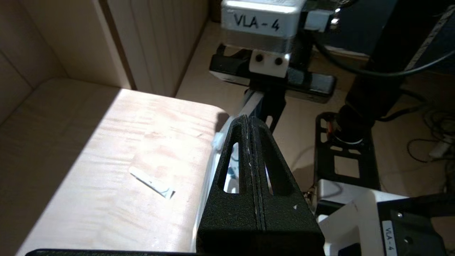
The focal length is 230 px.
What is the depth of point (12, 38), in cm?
35.8
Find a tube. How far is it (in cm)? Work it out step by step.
Pixel: (151, 182)
Edges: (131, 167), (171, 195)
Size in pixels = sqrt((171 - 131)^2 + (195 - 167)^2) = 49 px
Physical size: about 7.4 cm
Depth = focal length * physical size / size in pixels = 230 * 7.4 / 49 = 34.7 cm
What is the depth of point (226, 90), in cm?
146.9
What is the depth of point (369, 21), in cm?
115.6
